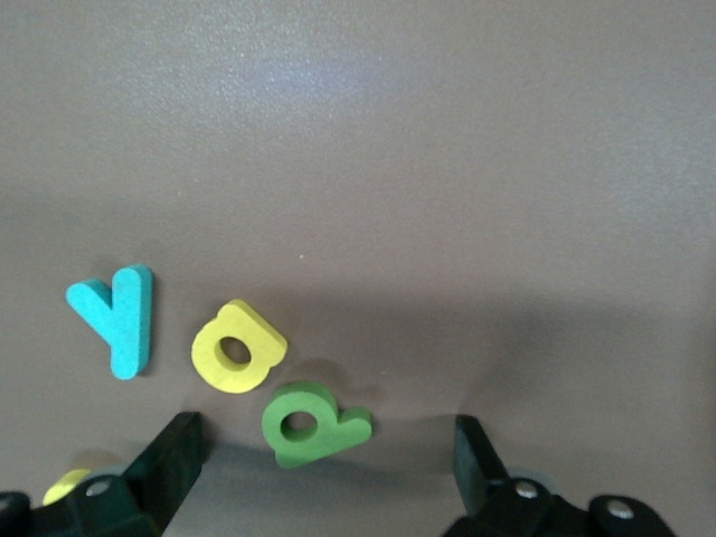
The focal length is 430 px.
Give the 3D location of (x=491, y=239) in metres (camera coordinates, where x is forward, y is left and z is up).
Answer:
(0.135, -0.041, 0.009)

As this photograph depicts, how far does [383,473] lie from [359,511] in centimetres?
1.7

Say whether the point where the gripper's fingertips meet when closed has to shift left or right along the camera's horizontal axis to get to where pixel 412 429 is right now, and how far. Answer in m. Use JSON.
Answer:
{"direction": "right", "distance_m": 0.028}

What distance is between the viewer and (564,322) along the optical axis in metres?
0.139

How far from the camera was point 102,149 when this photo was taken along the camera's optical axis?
0.428ft

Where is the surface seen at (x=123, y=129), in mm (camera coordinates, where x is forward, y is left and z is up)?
(129, 71, 43)

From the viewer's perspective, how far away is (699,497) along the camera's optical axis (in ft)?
0.485

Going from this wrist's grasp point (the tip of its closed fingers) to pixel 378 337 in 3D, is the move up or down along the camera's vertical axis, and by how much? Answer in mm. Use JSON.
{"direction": "up", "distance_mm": 38}

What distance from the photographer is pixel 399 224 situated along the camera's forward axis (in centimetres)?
13.4

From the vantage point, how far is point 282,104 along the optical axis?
128 mm

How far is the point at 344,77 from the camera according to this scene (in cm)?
12.7

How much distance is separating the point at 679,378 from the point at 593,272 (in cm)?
4.8

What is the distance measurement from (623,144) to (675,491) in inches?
4.68

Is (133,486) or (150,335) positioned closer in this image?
(133,486)

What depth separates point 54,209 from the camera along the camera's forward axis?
13.3 cm

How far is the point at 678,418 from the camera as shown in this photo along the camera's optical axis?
5.65 inches

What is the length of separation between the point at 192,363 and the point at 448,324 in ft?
0.275

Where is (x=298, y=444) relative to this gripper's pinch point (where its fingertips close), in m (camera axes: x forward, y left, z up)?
(-0.026, 0.009, 0.004)

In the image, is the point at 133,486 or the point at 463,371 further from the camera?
the point at 463,371

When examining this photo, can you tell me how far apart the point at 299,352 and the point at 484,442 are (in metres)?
0.063

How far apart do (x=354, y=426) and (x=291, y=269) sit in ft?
0.176

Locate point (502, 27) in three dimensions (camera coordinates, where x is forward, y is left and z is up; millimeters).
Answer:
(125, -41, 71)

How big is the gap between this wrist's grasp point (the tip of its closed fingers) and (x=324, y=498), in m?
0.024

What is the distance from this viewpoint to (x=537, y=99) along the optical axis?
128 millimetres

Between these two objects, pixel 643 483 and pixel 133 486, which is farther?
pixel 643 483
